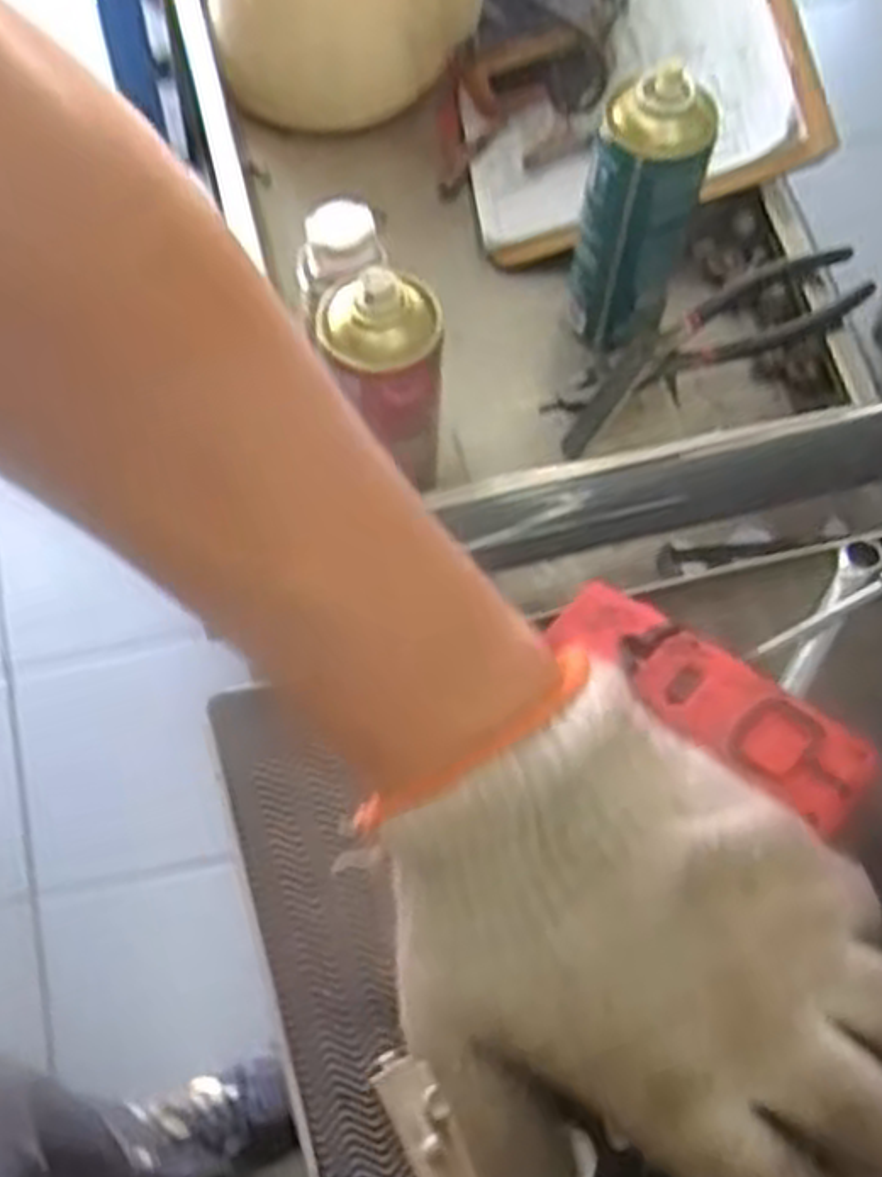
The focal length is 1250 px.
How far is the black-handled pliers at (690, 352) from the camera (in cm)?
75.4
